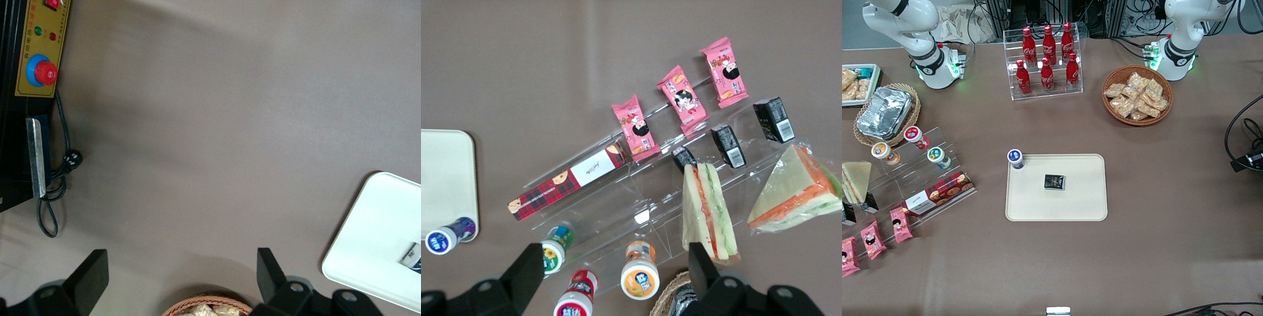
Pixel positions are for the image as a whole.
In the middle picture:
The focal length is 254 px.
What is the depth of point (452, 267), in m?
0.621
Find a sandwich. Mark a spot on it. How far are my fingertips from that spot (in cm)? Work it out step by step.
Where the fingertips would meet: pixel (618, 245), depth ~ 15.5 cm
Sandwich: pixel (796, 191), depth ~ 33.6 cm
Ahead = object depth - fingertip depth = 33.6 - 15.5 = 18.1 cm
Right of the fingertips ~ 22.6 cm
Down from the fingertips ~ -0.9 cm
Distance = sqrt(ahead**2 + right**2 + down**2) = sqrt(18.1**2 + 22.6**2 + (-0.9)**2) = 29.0 cm
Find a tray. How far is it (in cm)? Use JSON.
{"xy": [448, 177], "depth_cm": 58.7}
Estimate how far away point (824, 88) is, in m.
0.531
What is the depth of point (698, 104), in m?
0.481
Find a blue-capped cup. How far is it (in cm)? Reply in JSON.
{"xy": [448, 237], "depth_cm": 51.9}
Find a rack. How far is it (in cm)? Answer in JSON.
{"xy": [645, 210], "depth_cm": 57.6}
